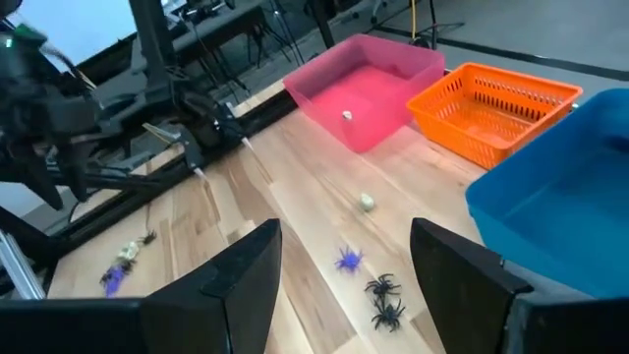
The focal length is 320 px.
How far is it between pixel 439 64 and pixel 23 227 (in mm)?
731

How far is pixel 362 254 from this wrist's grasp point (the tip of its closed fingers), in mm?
251

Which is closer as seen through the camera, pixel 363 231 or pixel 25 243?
pixel 363 231

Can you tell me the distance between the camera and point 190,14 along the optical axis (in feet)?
3.35

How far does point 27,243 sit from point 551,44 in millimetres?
2467

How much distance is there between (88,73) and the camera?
8.461 feet

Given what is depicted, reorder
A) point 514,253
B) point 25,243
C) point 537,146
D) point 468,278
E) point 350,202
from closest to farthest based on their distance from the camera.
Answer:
point 468,278
point 514,253
point 537,146
point 350,202
point 25,243

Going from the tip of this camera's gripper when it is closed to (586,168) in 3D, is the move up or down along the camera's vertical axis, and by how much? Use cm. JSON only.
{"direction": "up", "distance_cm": 2.7}

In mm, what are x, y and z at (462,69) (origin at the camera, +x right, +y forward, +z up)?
(193, 431, 146)

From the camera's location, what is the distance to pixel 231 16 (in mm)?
913

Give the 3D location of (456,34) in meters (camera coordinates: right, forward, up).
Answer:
(1.032, 2.408, 1.080)

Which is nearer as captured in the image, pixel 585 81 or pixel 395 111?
pixel 395 111

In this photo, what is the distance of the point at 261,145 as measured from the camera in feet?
1.99

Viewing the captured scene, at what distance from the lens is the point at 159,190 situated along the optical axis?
612mm

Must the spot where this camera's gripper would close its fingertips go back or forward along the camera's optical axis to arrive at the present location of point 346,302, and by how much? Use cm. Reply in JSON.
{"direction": "forward", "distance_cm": 20.8}

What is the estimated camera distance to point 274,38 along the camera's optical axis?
3.60m

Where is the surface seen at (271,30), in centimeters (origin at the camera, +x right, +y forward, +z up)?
(-55.4, 357.8, 164.4)

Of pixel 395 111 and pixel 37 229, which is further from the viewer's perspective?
pixel 37 229

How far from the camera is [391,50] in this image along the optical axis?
0.56 meters

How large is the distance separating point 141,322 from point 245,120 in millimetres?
662

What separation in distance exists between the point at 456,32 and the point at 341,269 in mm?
2605

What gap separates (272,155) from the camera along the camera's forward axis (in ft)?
1.85

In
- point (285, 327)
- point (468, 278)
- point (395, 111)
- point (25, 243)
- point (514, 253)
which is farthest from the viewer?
point (25, 243)

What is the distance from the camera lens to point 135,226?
1.871 ft

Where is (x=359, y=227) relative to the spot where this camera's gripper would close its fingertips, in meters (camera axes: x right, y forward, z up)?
(0.035, 0.268, -0.042)

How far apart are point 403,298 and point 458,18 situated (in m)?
2.90
